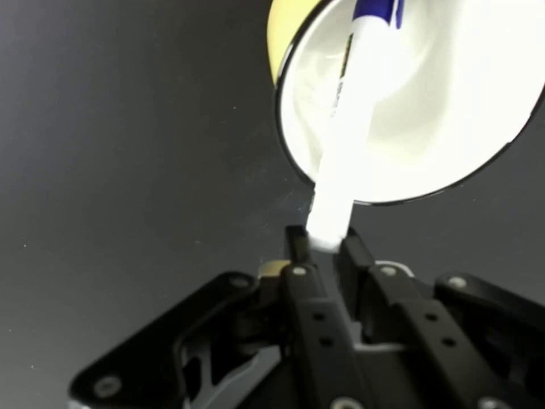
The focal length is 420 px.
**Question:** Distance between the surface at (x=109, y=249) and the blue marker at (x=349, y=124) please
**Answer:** 0.221 m.

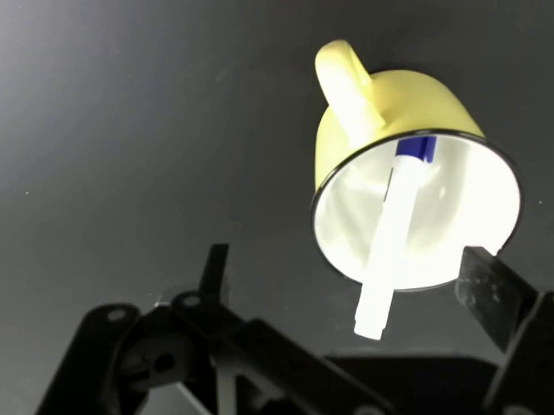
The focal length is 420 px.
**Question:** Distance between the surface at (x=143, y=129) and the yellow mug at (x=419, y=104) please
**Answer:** 0.174 m.

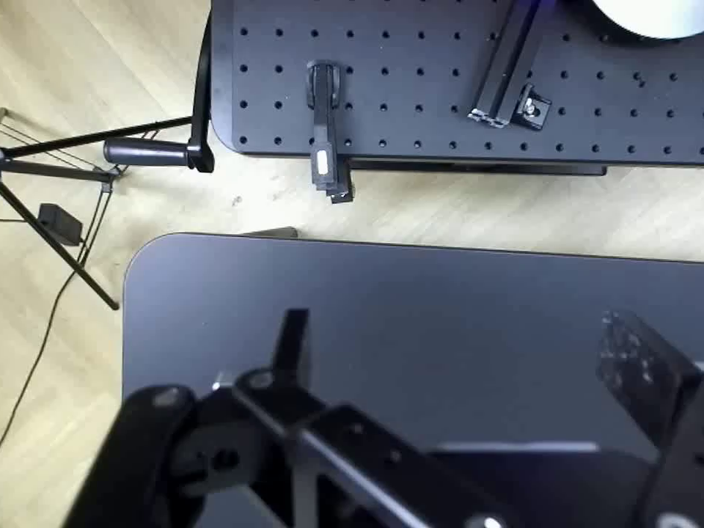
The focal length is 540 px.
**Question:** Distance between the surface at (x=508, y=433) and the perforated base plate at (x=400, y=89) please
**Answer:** 0.325 m.

